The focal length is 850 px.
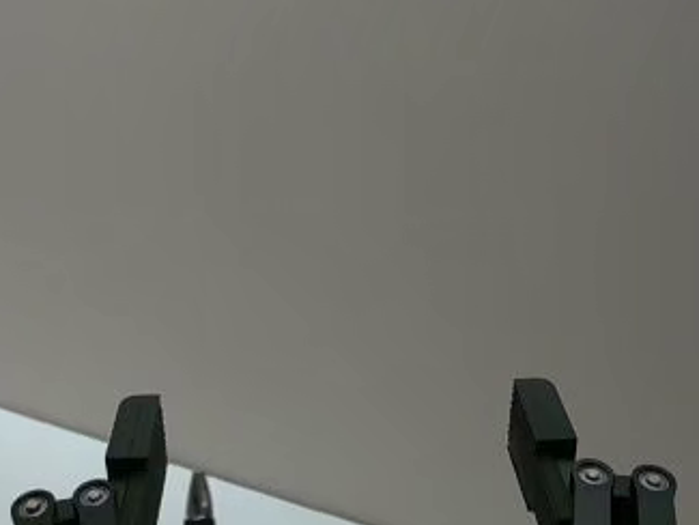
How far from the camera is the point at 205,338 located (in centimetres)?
50.9

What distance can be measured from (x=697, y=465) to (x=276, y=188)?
0.835 feet

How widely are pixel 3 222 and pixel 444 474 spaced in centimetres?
30.8

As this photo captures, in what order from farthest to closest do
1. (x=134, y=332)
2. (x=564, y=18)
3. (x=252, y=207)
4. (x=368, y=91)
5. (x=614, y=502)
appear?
(x=134, y=332), (x=252, y=207), (x=368, y=91), (x=564, y=18), (x=614, y=502)

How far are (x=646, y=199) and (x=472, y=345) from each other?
11.7 cm

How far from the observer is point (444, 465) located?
485mm

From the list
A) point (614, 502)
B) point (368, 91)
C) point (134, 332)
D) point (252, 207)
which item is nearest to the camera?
point (614, 502)

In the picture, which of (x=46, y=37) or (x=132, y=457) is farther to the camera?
(x=46, y=37)

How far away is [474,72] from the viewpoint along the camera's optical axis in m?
0.405

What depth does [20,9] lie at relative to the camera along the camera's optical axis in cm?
47.1

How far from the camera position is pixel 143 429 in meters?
0.154

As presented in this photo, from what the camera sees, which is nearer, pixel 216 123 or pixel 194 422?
pixel 216 123

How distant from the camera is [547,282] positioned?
0.429 meters

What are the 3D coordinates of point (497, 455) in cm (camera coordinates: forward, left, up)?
(47.1, -7.9, -10.2)

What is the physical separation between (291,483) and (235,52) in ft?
0.842

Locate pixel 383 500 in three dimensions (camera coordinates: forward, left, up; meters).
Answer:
(0.505, -0.019, -0.135)

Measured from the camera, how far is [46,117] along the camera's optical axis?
492 millimetres

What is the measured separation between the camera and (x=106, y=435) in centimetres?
55.5

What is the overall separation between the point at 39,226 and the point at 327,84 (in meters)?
0.214

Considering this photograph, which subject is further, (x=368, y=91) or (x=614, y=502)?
(x=368, y=91)

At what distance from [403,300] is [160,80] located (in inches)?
7.10

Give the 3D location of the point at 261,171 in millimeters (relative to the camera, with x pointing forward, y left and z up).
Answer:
(461, 48, 50)

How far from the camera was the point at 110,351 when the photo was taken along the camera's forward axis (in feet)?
1.754
